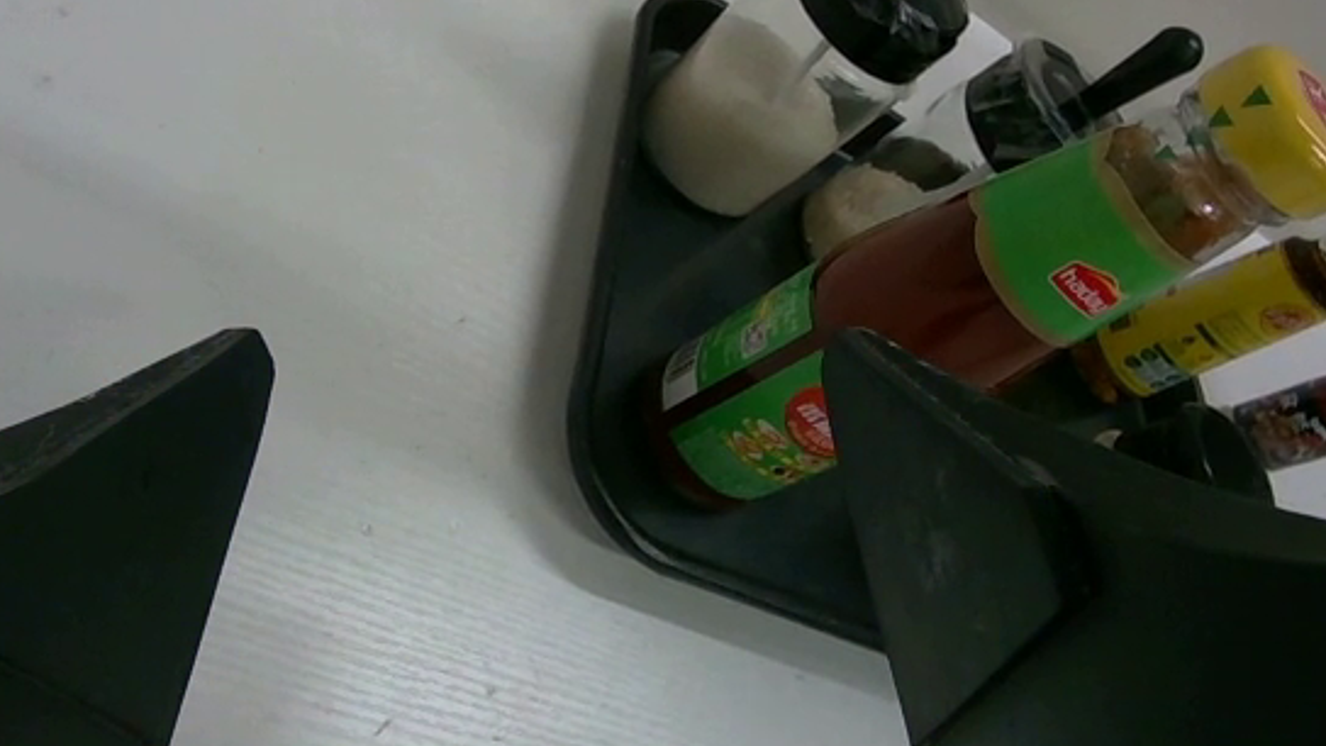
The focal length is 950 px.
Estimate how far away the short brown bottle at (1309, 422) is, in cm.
43.8
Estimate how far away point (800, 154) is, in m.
0.334
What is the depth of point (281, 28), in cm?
29.8
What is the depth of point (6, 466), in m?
0.090
